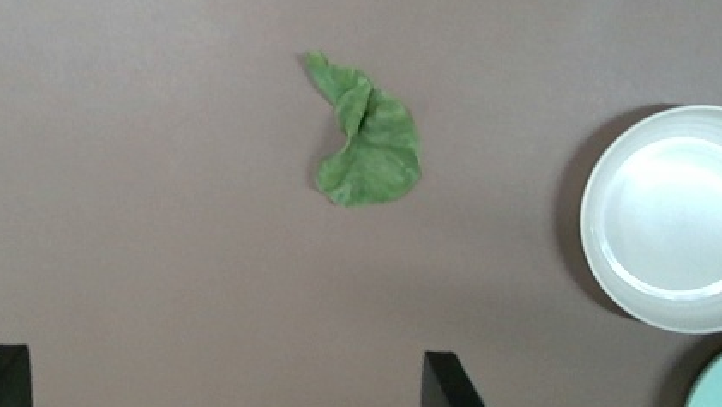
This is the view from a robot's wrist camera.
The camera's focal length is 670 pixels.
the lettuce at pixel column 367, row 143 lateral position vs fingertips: Right 97 millimeters
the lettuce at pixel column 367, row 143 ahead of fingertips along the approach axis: 434 millimeters
